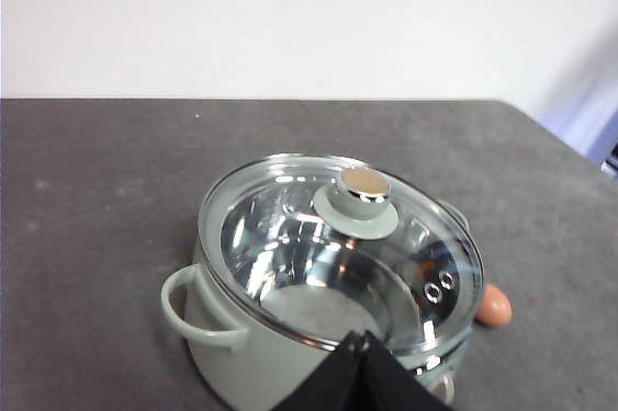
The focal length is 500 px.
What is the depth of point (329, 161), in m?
0.49
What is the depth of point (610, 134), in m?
1.57
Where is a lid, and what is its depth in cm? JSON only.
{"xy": [325, 246], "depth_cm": 51.3}
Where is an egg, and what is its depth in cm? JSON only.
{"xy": [494, 312], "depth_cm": 55.9}
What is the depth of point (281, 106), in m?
0.85
